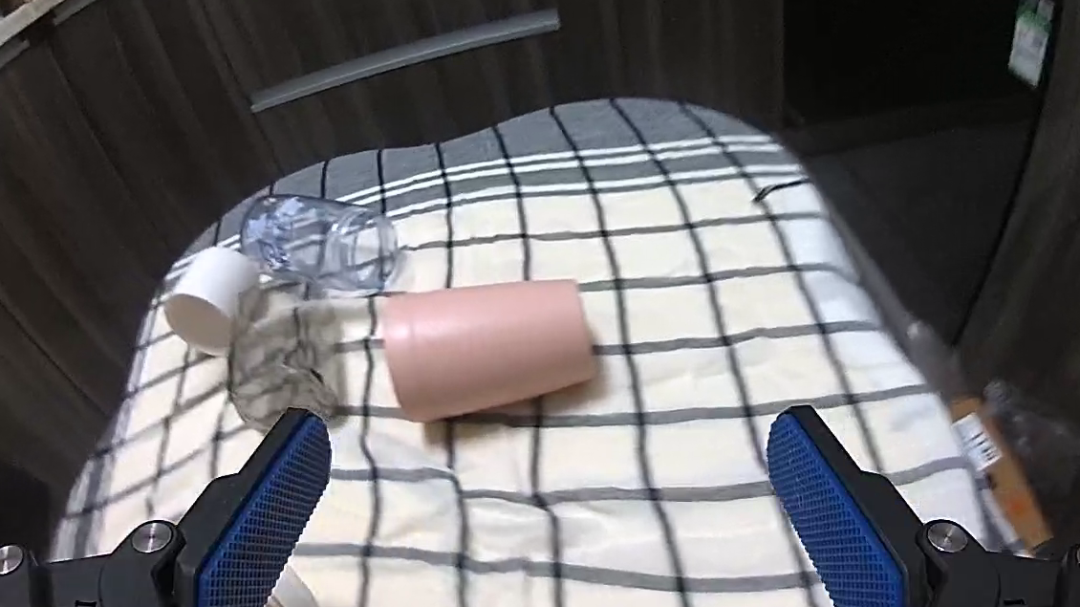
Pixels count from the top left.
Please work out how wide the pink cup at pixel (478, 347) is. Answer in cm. 7 centimetres.
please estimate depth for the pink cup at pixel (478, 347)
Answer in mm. 299 millimetres.
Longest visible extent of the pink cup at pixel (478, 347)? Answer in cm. 10 centimetres.
